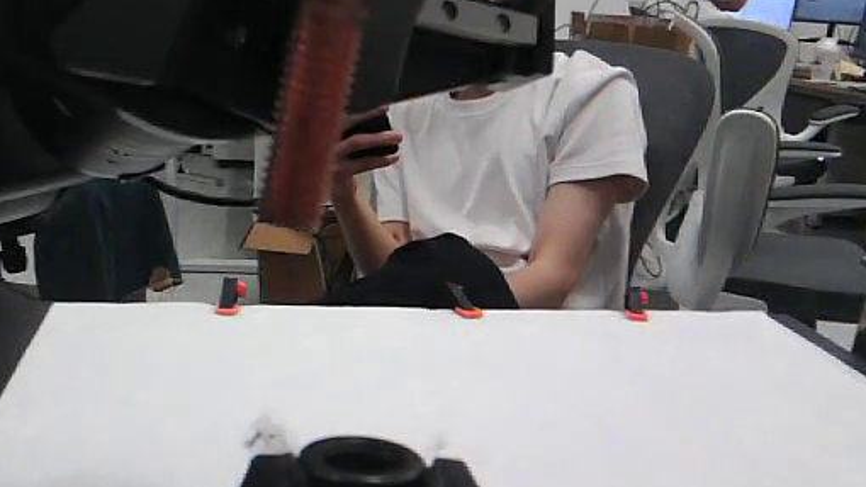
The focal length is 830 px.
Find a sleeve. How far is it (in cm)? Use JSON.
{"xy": [600, 141], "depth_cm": 95.1}
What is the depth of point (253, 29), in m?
0.169
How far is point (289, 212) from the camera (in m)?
0.109
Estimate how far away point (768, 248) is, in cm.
214.7
